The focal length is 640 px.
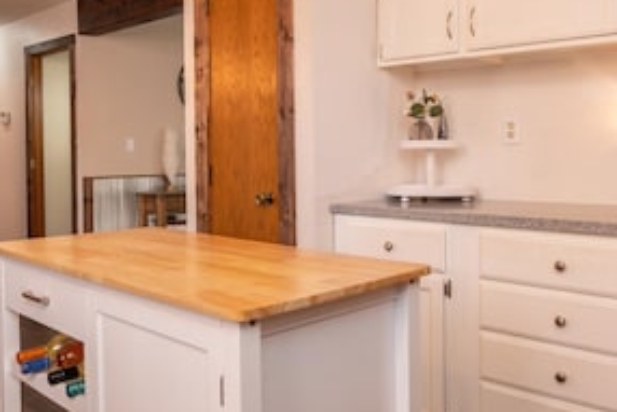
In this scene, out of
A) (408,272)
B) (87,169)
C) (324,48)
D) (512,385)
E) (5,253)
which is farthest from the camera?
(87,169)

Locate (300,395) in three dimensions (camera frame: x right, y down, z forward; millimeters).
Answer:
(-13, 318, 1098)

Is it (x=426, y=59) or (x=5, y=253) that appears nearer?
(x=5, y=253)

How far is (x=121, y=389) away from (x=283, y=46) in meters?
1.78

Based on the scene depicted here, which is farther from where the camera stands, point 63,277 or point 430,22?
point 430,22

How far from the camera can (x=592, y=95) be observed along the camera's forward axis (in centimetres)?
251

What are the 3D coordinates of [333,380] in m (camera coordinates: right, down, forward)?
(0.04, 0.31, 1.15)

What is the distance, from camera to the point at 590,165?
8.28 ft

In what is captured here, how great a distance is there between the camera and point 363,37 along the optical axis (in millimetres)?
2777

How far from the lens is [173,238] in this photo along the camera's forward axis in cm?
179

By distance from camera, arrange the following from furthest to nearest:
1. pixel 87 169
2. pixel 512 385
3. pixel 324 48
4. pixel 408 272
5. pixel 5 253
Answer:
pixel 87 169 > pixel 324 48 > pixel 512 385 > pixel 5 253 > pixel 408 272

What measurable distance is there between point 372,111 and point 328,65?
1.11ft

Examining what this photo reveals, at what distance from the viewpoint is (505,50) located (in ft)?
7.89

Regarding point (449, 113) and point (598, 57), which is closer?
point (598, 57)

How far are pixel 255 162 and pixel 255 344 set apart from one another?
6.18 feet

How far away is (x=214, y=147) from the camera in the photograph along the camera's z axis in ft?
9.90

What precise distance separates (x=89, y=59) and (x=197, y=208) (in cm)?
313

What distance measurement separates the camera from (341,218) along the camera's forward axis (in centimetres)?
265

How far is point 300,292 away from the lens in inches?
41.9

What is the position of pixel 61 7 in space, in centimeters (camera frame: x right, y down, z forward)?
(-226, -182, 572)

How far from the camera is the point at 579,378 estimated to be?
2012mm

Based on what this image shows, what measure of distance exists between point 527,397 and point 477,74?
141 cm

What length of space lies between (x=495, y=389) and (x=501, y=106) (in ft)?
3.98
